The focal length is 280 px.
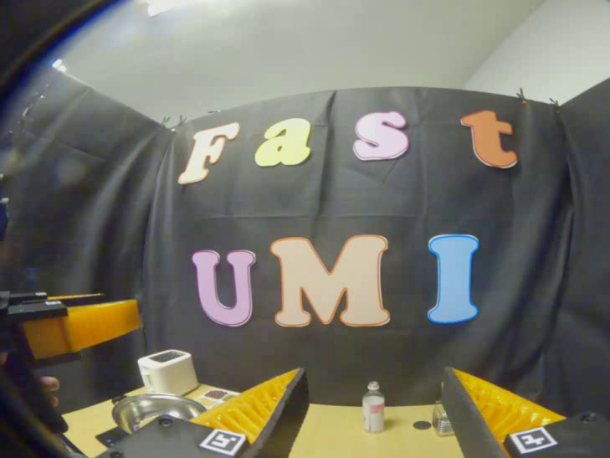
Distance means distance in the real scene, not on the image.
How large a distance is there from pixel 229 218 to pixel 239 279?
9.24 inches

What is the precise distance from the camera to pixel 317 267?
0.816 meters

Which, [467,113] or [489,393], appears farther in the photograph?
[467,113]

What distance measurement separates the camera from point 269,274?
85.5cm

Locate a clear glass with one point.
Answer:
(440, 418)

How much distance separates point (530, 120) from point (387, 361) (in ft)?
3.794

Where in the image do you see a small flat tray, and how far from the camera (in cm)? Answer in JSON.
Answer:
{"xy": [217, 394], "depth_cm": 73.5}

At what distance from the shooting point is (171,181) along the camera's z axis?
1.015 m

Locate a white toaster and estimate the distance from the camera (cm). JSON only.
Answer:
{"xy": [168, 370], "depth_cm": 70.0}

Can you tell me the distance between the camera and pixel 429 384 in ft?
2.159

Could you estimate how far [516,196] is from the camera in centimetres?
68.1

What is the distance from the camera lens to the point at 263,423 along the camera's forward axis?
0.267 ft

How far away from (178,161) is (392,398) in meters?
1.298

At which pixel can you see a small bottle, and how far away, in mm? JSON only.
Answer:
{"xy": [372, 407], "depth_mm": 534}

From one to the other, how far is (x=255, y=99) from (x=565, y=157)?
185.8 cm

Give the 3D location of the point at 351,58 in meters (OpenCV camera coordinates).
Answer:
(0.218, -1.430, 1.585)

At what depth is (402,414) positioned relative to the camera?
0.607 metres

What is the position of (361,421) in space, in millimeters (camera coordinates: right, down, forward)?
(127, 643, 592)

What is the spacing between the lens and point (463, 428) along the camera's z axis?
0.069 metres

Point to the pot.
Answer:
(153, 409)

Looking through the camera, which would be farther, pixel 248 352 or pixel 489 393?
pixel 248 352

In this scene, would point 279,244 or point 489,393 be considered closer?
point 489,393
